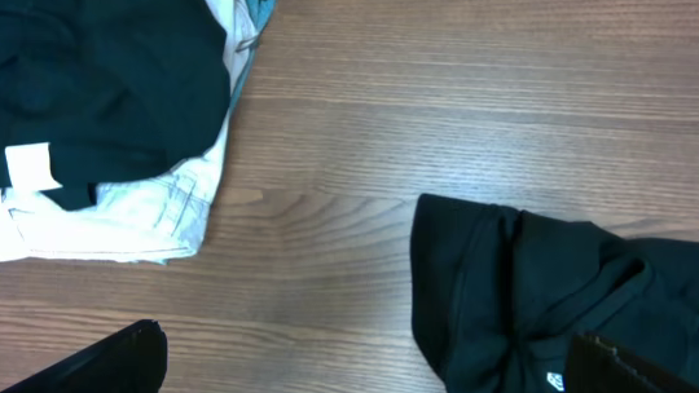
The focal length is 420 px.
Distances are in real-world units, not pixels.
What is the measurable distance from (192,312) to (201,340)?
1.09 inches

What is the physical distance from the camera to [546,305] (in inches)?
13.09

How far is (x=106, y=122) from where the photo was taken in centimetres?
29.7

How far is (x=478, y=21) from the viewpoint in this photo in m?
0.40

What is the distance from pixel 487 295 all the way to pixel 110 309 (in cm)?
34.4

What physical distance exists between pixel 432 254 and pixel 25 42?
349 mm

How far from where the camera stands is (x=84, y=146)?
0.978 feet

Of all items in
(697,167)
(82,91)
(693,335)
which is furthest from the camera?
(697,167)

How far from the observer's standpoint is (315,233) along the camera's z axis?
1.301 feet

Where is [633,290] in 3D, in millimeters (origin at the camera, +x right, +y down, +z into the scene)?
(236, 78, 337)

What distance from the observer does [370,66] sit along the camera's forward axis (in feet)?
1.32

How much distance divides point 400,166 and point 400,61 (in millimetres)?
102

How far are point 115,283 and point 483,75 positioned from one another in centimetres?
40.1

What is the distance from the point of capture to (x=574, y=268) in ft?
1.11

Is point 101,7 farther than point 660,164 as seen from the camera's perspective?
No

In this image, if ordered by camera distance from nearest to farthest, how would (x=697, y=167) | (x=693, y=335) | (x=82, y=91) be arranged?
(x=82, y=91) → (x=693, y=335) → (x=697, y=167)

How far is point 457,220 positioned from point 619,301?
0.15 meters

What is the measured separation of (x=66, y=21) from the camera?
1.007ft

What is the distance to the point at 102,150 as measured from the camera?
0.993ft

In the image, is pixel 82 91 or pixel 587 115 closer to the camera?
pixel 82 91

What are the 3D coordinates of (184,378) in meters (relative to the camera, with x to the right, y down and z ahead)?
(-0.152, 0.168, 0.394)

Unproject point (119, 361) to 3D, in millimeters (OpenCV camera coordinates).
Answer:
(-43, 31, 80)
